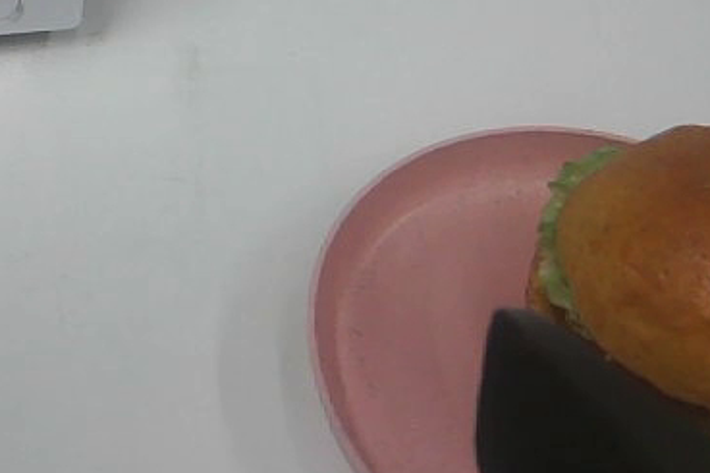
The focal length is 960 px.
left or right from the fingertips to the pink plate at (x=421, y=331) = right
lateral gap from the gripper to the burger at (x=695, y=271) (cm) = 14.5 right
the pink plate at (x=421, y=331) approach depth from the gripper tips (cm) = 23.0
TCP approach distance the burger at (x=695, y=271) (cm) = 14.6
